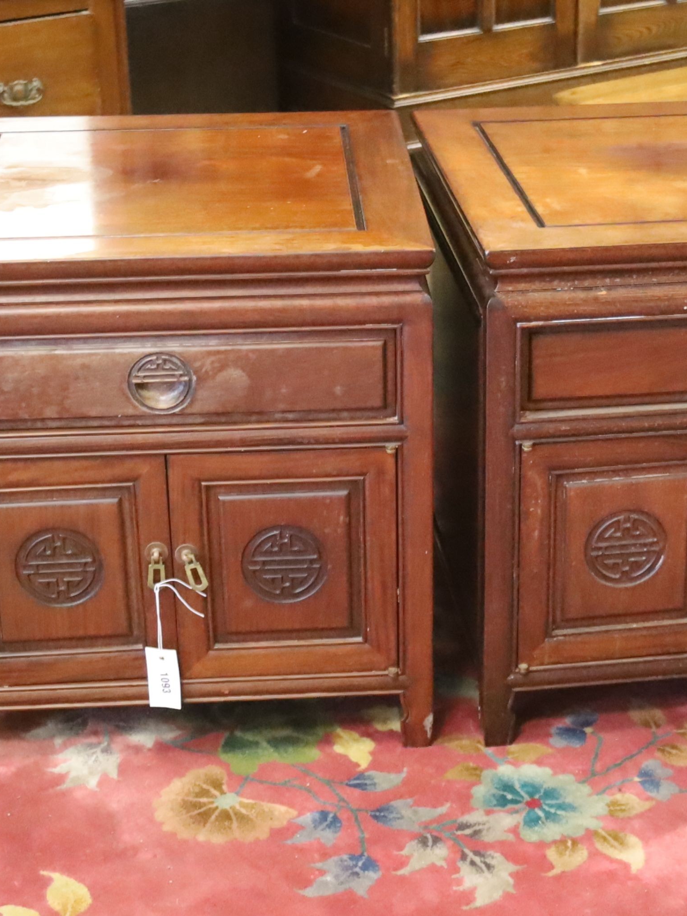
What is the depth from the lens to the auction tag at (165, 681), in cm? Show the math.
Edges: (160, 648), (166, 707)
True span across the view ≈ 7.1 cm
Span in the image = √((166 - 160)² + (707 - 648)²) = 59 px
Focal length ≈ 1510 px
Depth = focal length × true span / span in the image = 1510 × 7.1 / 59 = 181.7 cm
